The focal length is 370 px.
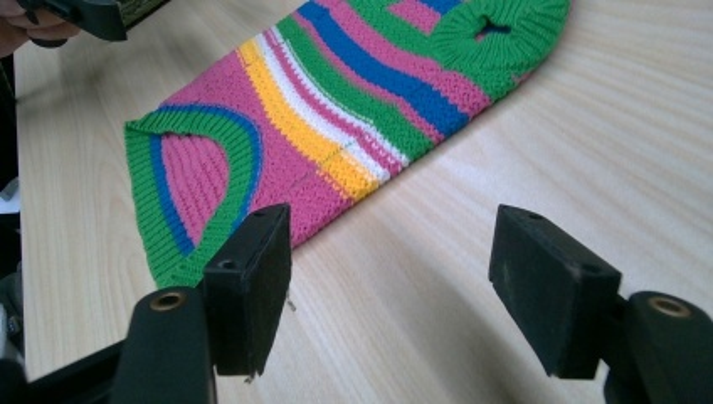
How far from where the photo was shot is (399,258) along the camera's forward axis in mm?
151

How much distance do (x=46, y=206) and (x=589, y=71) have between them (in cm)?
33.8

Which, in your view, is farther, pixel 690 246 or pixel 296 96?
pixel 296 96

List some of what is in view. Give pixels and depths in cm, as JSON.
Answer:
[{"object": "sweater", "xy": [337, 108], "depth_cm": 19.5}]

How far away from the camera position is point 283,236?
0.09 meters

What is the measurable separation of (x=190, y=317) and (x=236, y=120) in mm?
179

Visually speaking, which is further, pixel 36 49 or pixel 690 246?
pixel 36 49

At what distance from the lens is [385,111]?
181mm

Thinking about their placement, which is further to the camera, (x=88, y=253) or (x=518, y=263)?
(x=88, y=253)

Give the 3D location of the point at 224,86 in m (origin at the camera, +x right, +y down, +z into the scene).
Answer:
(-0.085, -0.075, 0.237)

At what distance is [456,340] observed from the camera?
129 millimetres

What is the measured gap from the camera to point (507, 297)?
0.299 ft

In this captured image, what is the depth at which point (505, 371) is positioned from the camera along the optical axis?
120 mm

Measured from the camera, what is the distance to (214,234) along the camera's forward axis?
179 mm

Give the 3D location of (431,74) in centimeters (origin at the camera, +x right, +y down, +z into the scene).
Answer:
(3.7, -6.3, 18.0)

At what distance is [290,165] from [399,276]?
8.0 centimetres

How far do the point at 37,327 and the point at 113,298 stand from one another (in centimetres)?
5.1

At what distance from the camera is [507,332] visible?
0.410 feet
